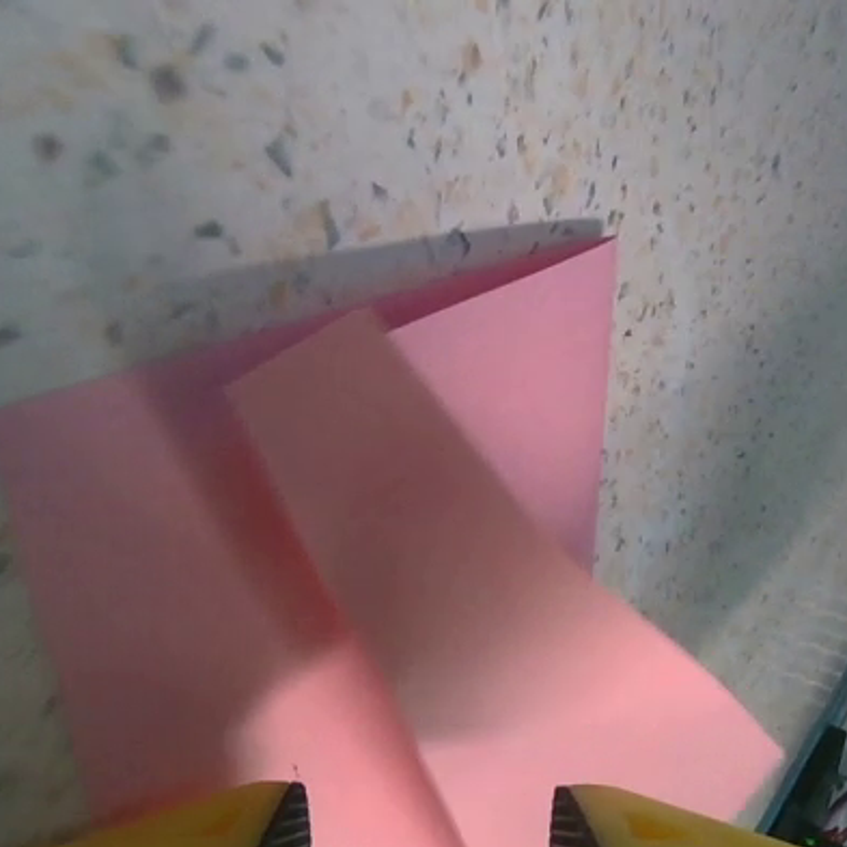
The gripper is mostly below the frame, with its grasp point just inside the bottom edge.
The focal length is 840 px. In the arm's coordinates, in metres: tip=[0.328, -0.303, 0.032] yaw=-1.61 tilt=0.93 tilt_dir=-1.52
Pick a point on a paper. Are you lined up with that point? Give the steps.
Paper: pixel (376, 561)
Going straight down, the gripper lands at: (309, 758)
Error right in the picture ~ 0.010 m
Error up in the picture ~ 0.024 m
Picture right, in the arm's axes = (cos(yaw), sin(yaw)) = (cos(-1.61), sin(-1.61)) = (-0.039, -0.999)
Picture up, in the arm's axes = (-sin(yaw), cos(yaw)) = (0.999, -0.039)
Move = error right * picture right + error up * picture up = 0.010 * (-0.039, -0.999) + 0.024 * (0.999, -0.039) = (0.024, -0.011) m
New position = tip + move = (0.328, -0.303) + (0.024, -0.011) = (0.352, -0.314) m
Distance to move = sqrt(0.024**2 + (-0.011)**2) = 0.026 m
Lined up (within 0.02 m)? 0.026 >= 0.02, so no
